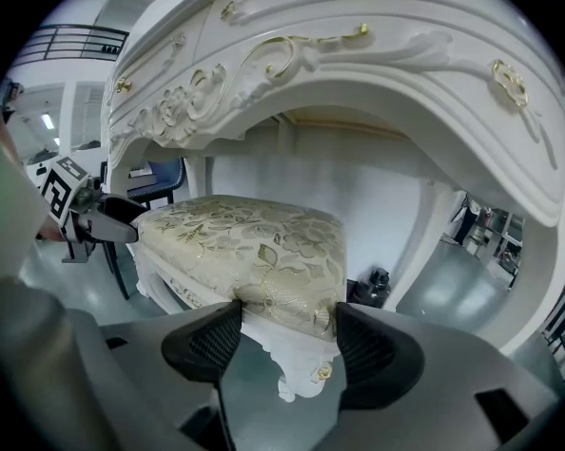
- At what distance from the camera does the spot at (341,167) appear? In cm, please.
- 42 centimetres.
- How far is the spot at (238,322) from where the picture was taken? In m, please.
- 0.08 metres.
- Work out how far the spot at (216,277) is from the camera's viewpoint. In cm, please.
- 10 centimetres.
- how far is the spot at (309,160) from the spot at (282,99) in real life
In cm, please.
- 40 centimetres.
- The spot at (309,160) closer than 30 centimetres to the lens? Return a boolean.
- False
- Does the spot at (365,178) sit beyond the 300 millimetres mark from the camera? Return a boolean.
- True
